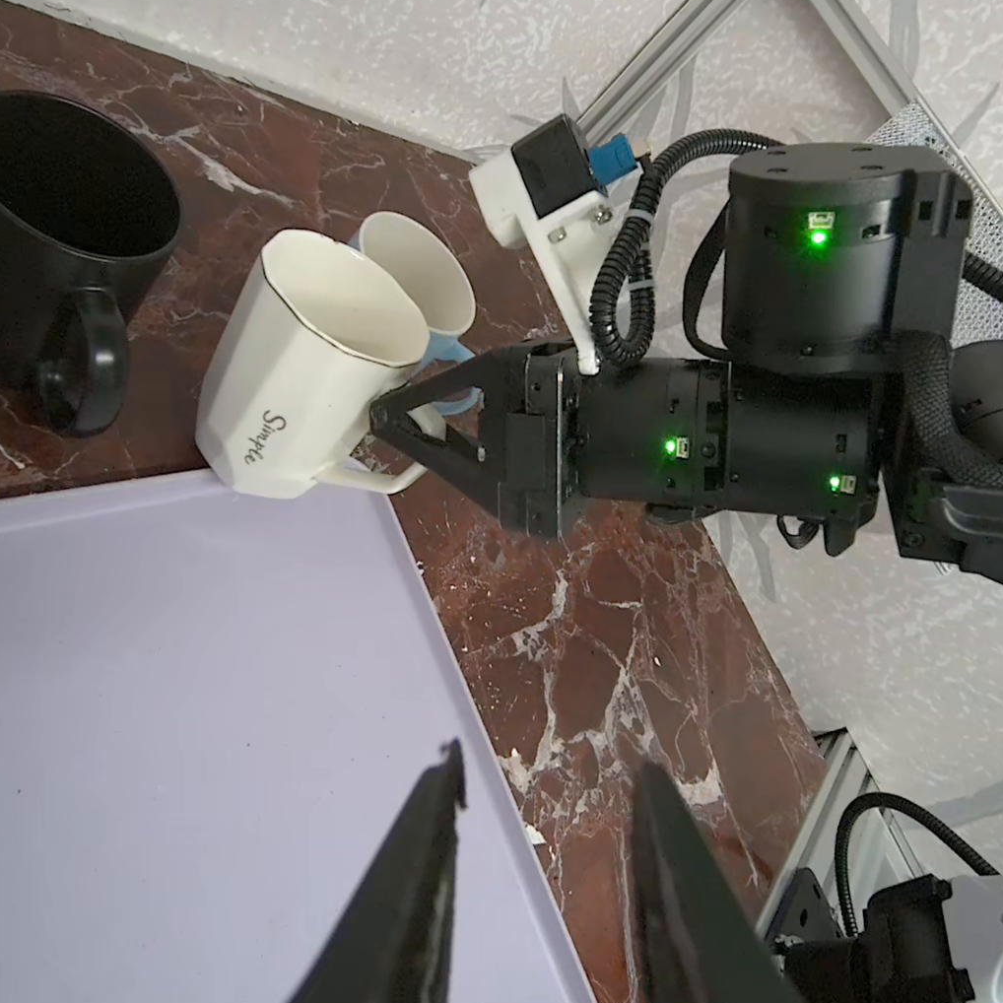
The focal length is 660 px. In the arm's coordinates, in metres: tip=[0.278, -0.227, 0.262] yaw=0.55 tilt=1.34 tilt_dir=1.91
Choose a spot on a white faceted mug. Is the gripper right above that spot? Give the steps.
White faceted mug: at (299, 369)
Spot straight below the gripper: (45, 991)
Offset right in the image ≈ -0.022 m, after correcting for the viewing angle (in raw pixels, the point is right of the landing spot)
Offset up in the image ≈ 0.185 m
Image right, in the arm's axes = (cos(yaw), sin(yaw)) = (cos(0.55), sin(0.55)) = (0.853, 0.523)
Image up, in the arm's axes = (-sin(yaw), cos(yaw)) = (-0.523, 0.853)
Move = offset right × image right + offset up × image up = -0.022 × (0.853, 0.523) + 0.185 × (-0.523, 0.853) = (-0.116, 0.146) m
New position = tip + move = (0.278, -0.227) + (-0.116, 0.146) = (0.162, -0.081) m
Distance to move = √((-0.116)² + 0.146²) = 0.186 m
Lined up (within 0.02 m)? 0.186 ≥ 0.02, so no
